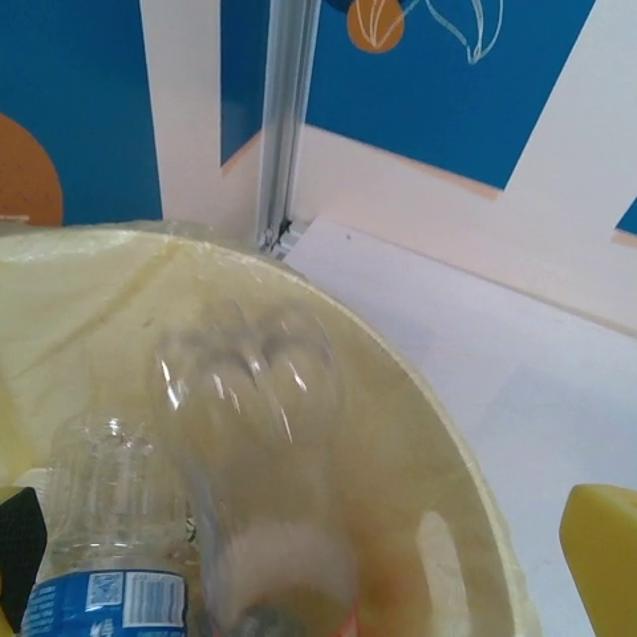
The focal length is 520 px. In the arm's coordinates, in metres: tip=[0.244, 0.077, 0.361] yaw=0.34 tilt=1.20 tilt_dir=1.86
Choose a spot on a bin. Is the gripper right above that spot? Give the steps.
Bin: pixel (28, 305)
Spot straight below the gripper: below the image
Gap right in the image ≈ -0.112 m
Gap up in the image ≈ 0.125 m
Image right, in the arm's axes = (cos(yaw), sin(yaw)) = (cos(0.34), sin(0.34)) = (0.943, 0.333)
Image up, in the arm's axes = (-sin(yaw), cos(yaw)) = (-0.333, 0.943)
Move = gap right · image right + gap up · image up = -0.112 · (0.943, 0.333) + 0.125 · (-0.333, 0.943) = (-0.147, 0.081) m
Goal = tip + move = (0.244, 0.077) + (-0.147, 0.081) = (0.097, 0.158) m
Length of the move = √((-0.147)² + 0.081²) = 0.168 m
Lined up (within 0.02 m)? 0.168 ≥ 0.02, so no
